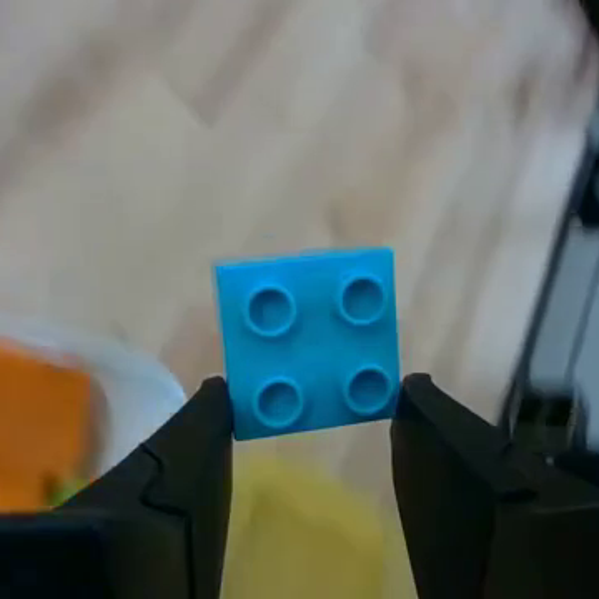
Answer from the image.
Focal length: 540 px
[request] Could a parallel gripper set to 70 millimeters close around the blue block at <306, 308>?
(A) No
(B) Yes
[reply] B
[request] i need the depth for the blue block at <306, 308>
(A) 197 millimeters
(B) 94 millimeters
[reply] B
